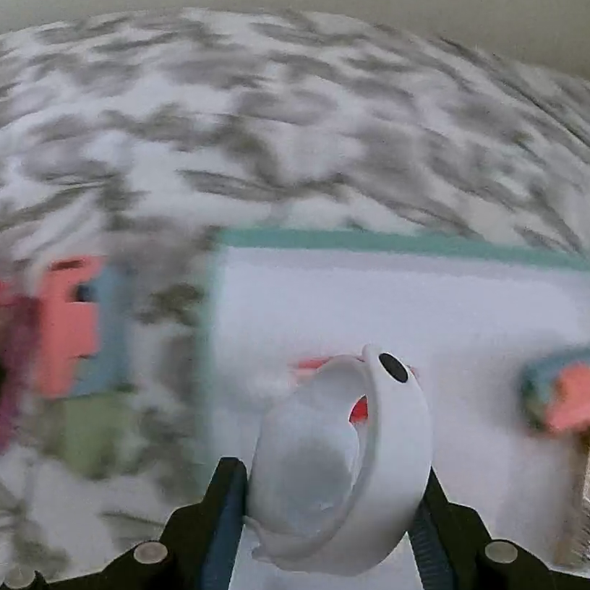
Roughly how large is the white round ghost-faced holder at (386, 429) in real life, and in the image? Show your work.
Actual span ≈ 5.7 cm
Edges: (332, 574), (350, 355)
Span in the image = √((350 − 332)² + (574 − 355)²) = 220 px
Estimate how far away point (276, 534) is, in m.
0.108
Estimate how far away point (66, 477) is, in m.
0.176
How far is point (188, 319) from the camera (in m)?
0.210
